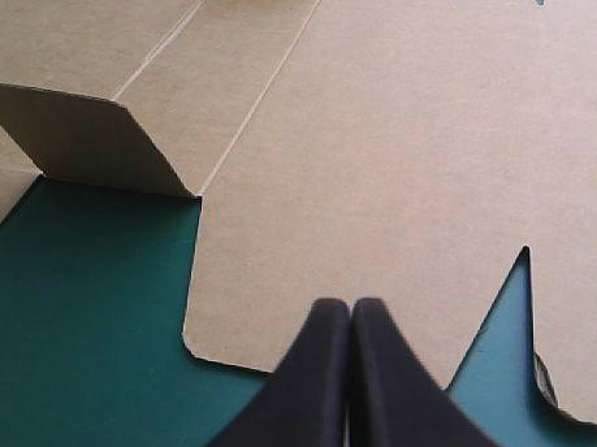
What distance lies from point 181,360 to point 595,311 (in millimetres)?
192

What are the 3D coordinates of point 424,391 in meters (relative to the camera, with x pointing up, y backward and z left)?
(-0.022, -0.087, -0.017)

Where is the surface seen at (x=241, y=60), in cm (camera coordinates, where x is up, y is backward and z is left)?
(11.9, -46.4, 4.2)

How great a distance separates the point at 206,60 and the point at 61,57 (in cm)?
10.6

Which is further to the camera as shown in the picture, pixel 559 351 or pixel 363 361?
pixel 559 351

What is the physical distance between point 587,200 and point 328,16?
263 millimetres

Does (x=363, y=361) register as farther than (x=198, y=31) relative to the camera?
No

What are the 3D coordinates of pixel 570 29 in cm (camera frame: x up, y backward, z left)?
(15.0, -47.7, -21.0)

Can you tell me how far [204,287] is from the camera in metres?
0.324

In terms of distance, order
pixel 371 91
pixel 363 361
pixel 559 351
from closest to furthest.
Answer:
1. pixel 363 361
2. pixel 559 351
3. pixel 371 91

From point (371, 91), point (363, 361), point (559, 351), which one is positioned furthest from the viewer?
point (371, 91)

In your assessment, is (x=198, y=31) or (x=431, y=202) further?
(x=198, y=31)

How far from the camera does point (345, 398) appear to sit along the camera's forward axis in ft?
0.326

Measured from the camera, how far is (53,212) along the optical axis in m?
0.372

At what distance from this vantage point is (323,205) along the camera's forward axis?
14.16 inches

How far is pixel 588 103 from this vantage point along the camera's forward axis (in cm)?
41.4

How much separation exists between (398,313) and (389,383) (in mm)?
220

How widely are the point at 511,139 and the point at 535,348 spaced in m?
0.156

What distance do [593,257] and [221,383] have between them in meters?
0.192

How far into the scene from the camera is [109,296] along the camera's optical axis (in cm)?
32.8

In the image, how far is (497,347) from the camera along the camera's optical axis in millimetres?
291

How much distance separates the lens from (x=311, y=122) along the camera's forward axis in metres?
0.414

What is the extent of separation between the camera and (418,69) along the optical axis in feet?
1.492
